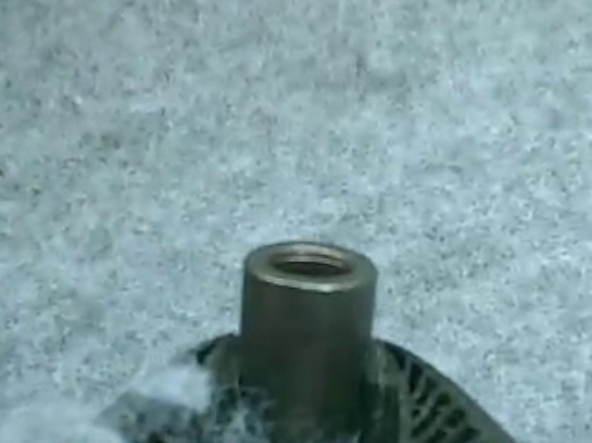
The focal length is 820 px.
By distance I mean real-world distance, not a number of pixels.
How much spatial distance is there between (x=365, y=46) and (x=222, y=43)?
0.039 meters

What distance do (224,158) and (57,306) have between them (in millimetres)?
56

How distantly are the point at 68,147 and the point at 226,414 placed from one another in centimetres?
13.1

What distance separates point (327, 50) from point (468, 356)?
0.287 ft

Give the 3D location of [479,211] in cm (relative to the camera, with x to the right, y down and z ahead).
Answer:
(4.5, -0.2, 20.0)

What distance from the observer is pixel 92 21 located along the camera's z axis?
0.232 meters

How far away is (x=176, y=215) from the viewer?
0.212m

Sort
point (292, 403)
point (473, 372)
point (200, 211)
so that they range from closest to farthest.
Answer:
point (292, 403), point (473, 372), point (200, 211)

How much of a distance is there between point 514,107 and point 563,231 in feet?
0.113

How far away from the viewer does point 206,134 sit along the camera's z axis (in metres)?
0.217

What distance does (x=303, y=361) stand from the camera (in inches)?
4.21

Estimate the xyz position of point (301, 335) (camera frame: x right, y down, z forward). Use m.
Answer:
(0.001, 0.015, 0.106)

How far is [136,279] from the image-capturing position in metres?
0.210

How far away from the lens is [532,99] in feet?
0.674

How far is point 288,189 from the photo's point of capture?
0.209 meters

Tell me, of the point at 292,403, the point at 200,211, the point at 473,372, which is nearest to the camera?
the point at 292,403

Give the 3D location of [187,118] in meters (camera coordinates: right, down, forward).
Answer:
(-0.028, -0.027, 0.219)

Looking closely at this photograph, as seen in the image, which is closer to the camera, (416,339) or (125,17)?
(416,339)

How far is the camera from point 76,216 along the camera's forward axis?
21.7 cm

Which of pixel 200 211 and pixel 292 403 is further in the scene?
pixel 200 211

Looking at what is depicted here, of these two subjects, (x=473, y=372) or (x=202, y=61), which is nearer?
(x=473, y=372)

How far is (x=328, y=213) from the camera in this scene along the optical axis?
206mm

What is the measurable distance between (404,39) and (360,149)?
33 mm
